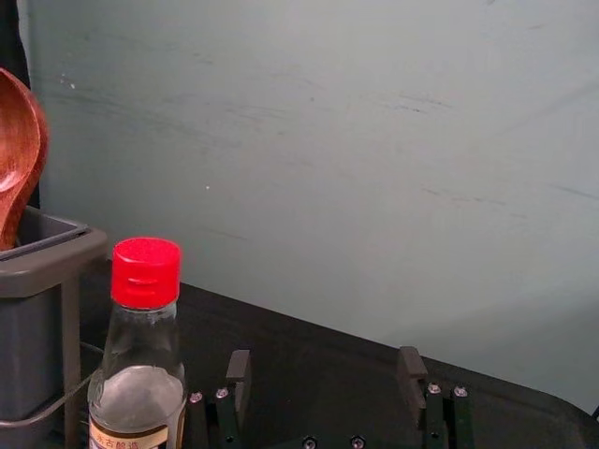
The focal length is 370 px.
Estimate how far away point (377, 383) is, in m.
0.36
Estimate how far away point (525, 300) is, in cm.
67.4
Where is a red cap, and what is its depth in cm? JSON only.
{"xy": [146, 262], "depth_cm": 15.4}
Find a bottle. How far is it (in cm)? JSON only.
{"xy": [136, 392], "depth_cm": 17.6}
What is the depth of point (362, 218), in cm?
69.9
